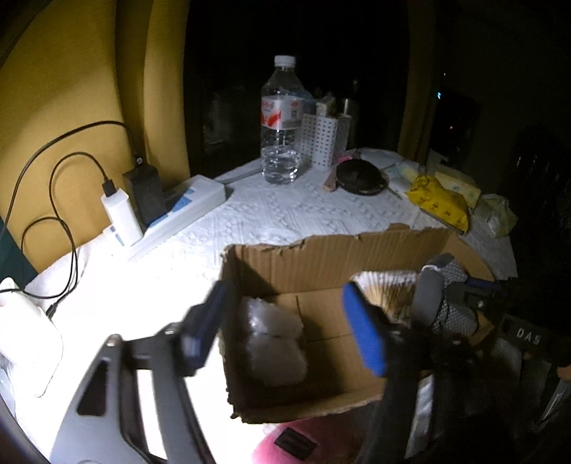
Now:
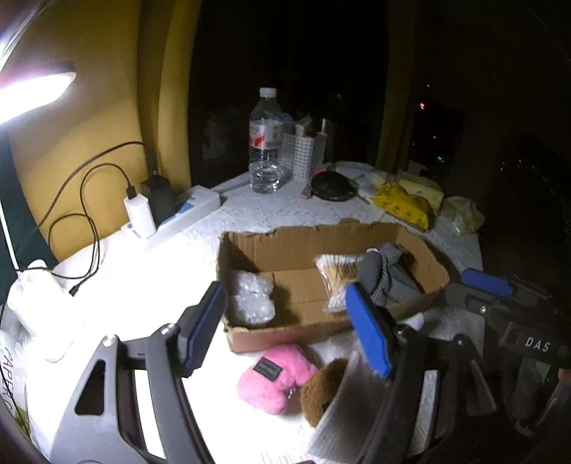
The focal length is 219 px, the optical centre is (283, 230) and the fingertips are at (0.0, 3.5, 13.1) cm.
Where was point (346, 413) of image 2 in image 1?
out of view
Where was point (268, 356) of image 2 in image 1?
[296, 427]
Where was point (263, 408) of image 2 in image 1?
out of view
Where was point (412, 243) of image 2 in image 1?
[465, 255]
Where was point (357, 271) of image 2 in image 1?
[411, 296]
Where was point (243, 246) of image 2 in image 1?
[256, 263]
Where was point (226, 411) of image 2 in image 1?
out of view
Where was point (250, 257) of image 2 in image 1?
[266, 277]
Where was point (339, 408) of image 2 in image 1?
out of view
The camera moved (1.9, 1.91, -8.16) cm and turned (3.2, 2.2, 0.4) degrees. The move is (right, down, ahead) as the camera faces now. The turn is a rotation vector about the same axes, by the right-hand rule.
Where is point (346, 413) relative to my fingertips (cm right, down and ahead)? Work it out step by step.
Same point in image 1: out of view, so can't triangulate
Depth: about 12.4 cm
Right of the camera: about 5.1 cm
Down from the camera: about 14.7 cm
Offset = (right, down, depth) - fingertips = (5.1, 14.7, 12.4) - (0.0, 3.5, 13.1) = (5.1, 11.2, -0.7) cm
Between the fingers? no
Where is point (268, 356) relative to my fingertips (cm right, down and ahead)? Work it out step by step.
Same point in image 1: (296, 427)
Lens distortion: too large to triangulate
Depth: about 17.6 cm
Right of the camera: about -1.4 cm
Down from the camera: about 11.4 cm
Offset = (right, down, depth) - fingertips = (-1.4, 11.4, 17.6) - (0.0, 3.5, 13.1) = (-1.4, 7.9, 4.5) cm
Between the fingers? no
